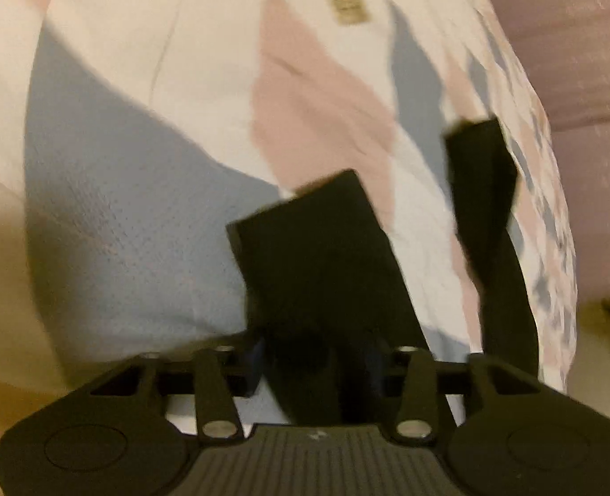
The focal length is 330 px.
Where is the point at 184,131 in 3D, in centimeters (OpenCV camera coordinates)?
(-5.1, -4.9, 12.8)

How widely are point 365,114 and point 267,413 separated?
18.3 centimetres

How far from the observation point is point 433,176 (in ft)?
0.828

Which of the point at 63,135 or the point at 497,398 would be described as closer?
the point at 497,398

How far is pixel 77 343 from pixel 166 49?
0.401 ft

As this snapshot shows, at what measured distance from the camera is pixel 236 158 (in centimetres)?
14.2

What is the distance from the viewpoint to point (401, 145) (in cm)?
22.6

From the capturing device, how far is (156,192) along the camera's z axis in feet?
0.388

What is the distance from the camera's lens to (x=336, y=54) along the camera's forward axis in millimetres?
188

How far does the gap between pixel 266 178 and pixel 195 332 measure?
0.075 m

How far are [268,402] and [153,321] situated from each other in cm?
6.4

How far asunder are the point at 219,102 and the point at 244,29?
46mm

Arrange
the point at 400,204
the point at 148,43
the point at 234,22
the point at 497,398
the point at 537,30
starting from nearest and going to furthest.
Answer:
the point at 497,398
the point at 148,43
the point at 234,22
the point at 400,204
the point at 537,30

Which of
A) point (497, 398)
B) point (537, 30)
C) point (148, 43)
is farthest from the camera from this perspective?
point (537, 30)

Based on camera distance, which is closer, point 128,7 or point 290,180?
point 128,7

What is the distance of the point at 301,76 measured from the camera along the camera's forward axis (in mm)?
169

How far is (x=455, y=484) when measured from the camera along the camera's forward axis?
0.042 metres

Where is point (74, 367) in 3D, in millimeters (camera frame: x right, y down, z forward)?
(-81, 41, 91)

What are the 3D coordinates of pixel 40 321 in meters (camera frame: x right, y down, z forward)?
(-0.090, 0.024, 0.085)

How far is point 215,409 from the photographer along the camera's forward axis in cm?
6.8

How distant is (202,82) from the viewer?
0.433 feet

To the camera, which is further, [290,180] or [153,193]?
[290,180]

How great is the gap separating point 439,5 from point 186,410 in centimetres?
50.2
